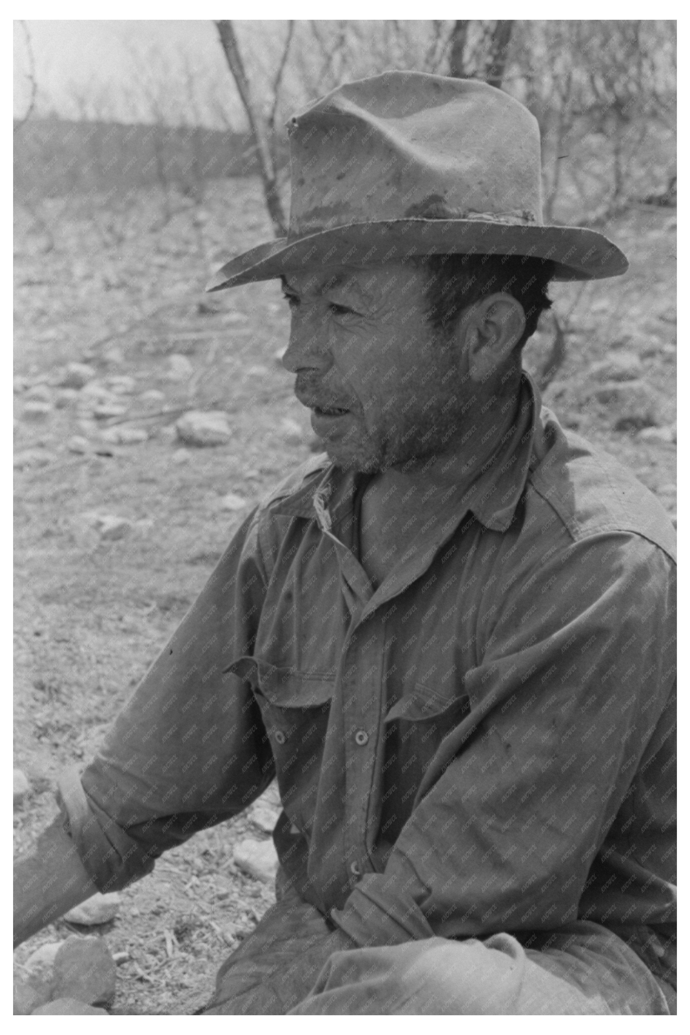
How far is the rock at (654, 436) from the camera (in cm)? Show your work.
Endpoints: (637, 438), (676, 434)
Actual size ≈ 18.5 cm
Size in the image = √((676 − 637)² + (438 − 434)²) = 39 px
Focal length ≈ 1250 px
Distance = focal length × actual size ÷ size in the image = 1250 × 18.5 ÷ 39 = 592.9 cm
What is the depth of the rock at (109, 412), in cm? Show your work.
Endpoints: (93, 411), (126, 411)
Actual size ≈ 18.0 cm
Size in the image = 126 − 93 = 33 px
Distance = focal length × actual size ÷ size in the image = 1250 × 18.0 ÷ 33 = 681.8 cm
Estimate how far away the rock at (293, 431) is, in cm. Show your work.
Endpoints: (278, 432), (311, 432)
Actual size ≈ 16.2 cm
Size in the image = 311 − 278 = 33 px
Distance = focal length × actual size ÷ size in the image = 1250 × 16.2 ÷ 33 = 613.6 cm
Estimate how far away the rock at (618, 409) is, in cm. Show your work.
Endpoints: (583, 406), (661, 406)
Actual size ≈ 37.8 cm
Size in the image = 661 − 583 = 78 px
Distance = focal length × actual size ÷ size in the image = 1250 × 37.8 ÷ 78 = 605.8 cm
